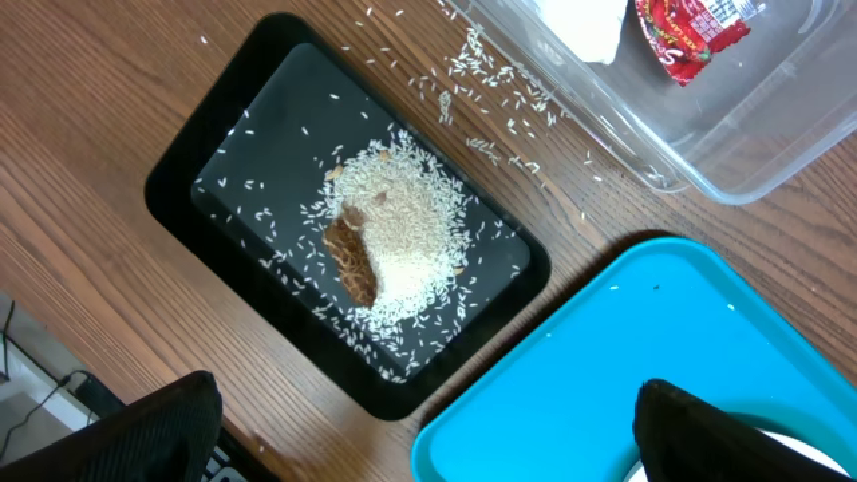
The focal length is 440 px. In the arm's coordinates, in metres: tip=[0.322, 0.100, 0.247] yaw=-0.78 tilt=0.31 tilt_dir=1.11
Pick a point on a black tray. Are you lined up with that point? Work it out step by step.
Black tray: pixel (269, 155)
Where the gripper would land: (460, 235)
Error right in the picture: about -0.153 m
Error up in the picture: about 0.060 m
Picture right, in the arm's axes = (cos(yaw), sin(yaw)) = (cos(-0.78), sin(-0.78)) = (0.711, -0.703)
Picture up, in the arm's axes = (-sin(yaw), cos(yaw)) = (0.703, 0.711)
Move = error right * picture right + error up * picture up = -0.153 * (0.711, -0.703) + 0.060 * (0.703, 0.711) = (-0.067, 0.150) m
Goal = tip + move = (0.322, 0.100) + (-0.067, 0.150) = (0.255, 0.250) m
Length of the move = sqrt((-0.067)^2 + 0.150^2) = 0.164 m
Lined up (within 0.02 m)? 0.164 >= 0.02, so no
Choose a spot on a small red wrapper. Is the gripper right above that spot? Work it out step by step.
Small red wrapper: pixel (691, 27)
Where the gripper would land: (460, 235)
Error right in the picture: about 0.146 m
Error up in the picture: about 0.143 m
Picture right, in the arm's axes = (cos(yaw), sin(yaw)) = (cos(-0.78), sin(-0.78)) = (0.711, -0.703)
Picture up, in the arm's axes = (-sin(yaw), cos(yaw)) = (0.703, 0.711)
Move = error right * picture right + error up * picture up = 0.146 * (0.711, -0.703) + 0.143 * (0.703, 0.711) = (0.204, -0.001) m
Goal = tip + move = (0.322, 0.100) + (0.204, -0.001) = (0.526, 0.099) m
Length of the move = sqrt(0.204^2 + (-0.001)^2) = 0.204 m
Lined up (within 0.02 m)? 0.204 >= 0.02, so no
